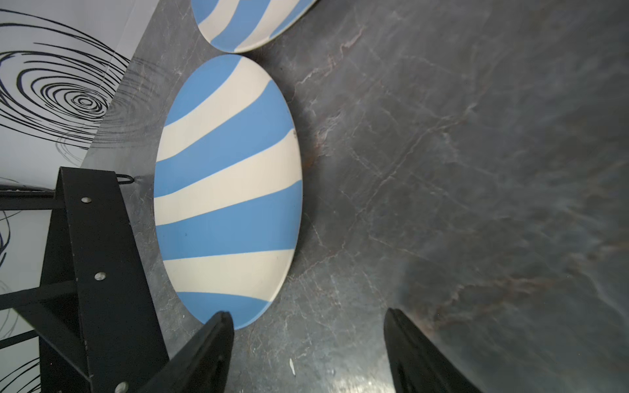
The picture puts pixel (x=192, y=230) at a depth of 20.9 cm.
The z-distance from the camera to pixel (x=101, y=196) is 26.1 cm.
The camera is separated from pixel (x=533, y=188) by 8.0 cm.
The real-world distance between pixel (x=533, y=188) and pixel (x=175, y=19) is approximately 33.6 cm.
